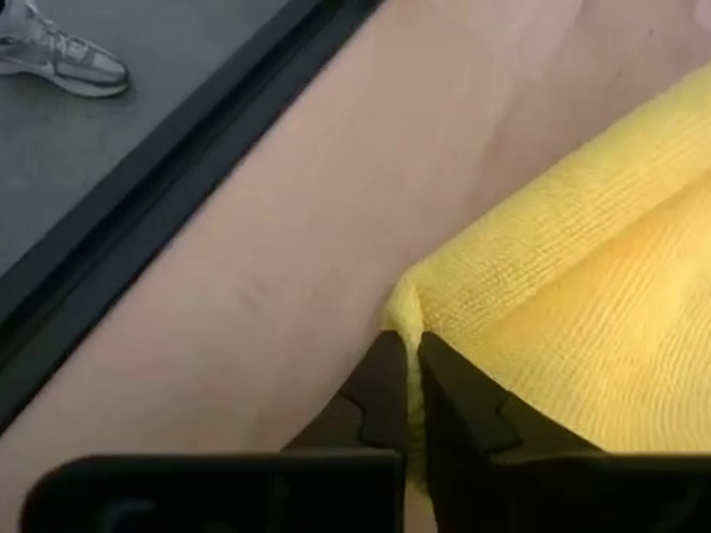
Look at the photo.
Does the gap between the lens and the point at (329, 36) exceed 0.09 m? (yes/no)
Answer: Yes
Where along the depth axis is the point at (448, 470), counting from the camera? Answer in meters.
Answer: 0.078 m
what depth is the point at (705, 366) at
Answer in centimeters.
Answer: 13.8 cm
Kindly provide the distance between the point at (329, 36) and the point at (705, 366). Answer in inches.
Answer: 5.8 in
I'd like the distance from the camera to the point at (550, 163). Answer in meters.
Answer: 0.145 m
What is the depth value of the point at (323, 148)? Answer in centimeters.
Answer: 12.3 cm
